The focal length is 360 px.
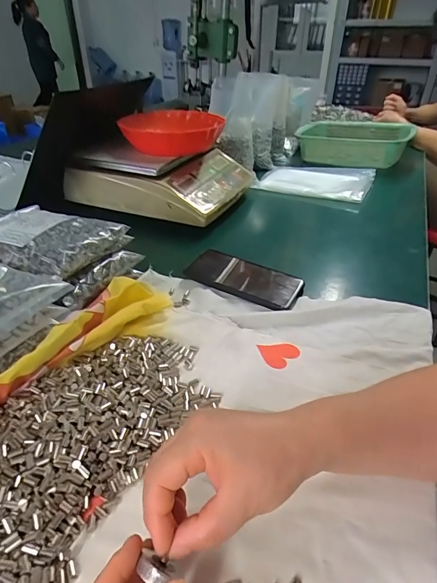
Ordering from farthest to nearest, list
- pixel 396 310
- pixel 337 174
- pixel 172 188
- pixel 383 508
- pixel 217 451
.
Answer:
1. pixel 337 174
2. pixel 172 188
3. pixel 396 310
4. pixel 383 508
5. pixel 217 451

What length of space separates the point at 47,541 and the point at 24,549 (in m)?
0.014

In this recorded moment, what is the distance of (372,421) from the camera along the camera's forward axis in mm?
257

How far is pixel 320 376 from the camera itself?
0.383 m

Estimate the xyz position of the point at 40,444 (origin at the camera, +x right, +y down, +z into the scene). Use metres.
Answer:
(-0.145, 0.125, 0.298)

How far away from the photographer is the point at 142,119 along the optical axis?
739mm

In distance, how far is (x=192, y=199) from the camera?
25.97 inches

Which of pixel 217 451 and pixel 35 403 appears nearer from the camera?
pixel 217 451

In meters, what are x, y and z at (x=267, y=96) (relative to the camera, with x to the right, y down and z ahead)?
(0.126, -0.507, 0.947)

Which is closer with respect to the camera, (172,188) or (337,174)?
(172,188)

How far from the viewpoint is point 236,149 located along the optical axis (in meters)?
0.864

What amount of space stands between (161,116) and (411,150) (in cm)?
71.1

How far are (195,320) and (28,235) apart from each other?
0.221m

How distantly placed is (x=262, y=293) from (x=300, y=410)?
0.255 meters

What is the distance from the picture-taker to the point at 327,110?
4.606 ft

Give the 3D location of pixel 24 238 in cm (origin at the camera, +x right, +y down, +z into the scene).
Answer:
(-22.7, -6.2, 42.6)

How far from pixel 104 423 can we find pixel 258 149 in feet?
2.666

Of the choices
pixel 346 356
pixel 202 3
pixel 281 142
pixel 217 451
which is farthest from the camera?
pixel 202 3

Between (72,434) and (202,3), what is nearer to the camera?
(72,434)

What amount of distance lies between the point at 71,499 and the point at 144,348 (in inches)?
6.52

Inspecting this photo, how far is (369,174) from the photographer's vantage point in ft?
2.829

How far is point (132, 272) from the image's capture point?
519 millimetres

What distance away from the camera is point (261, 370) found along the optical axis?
392mm
